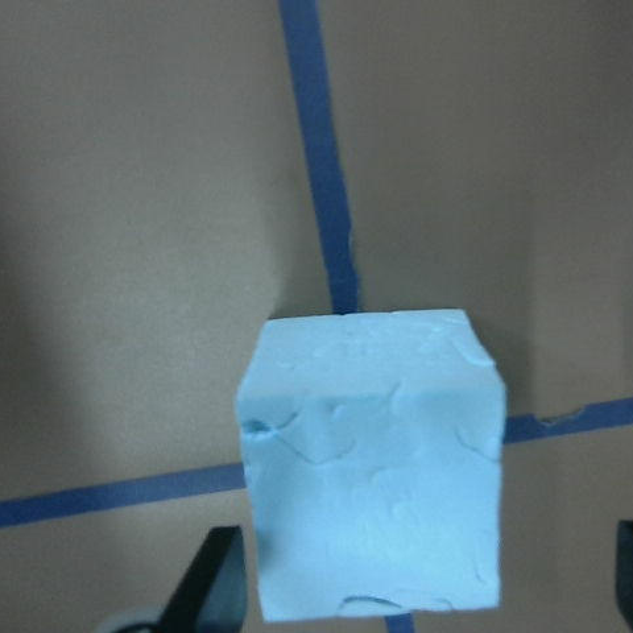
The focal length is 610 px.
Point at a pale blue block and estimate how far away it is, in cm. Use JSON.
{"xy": [371, 414], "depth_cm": 13.5}
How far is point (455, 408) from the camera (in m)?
0.135
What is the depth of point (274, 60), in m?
0.167
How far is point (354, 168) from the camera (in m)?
0.176
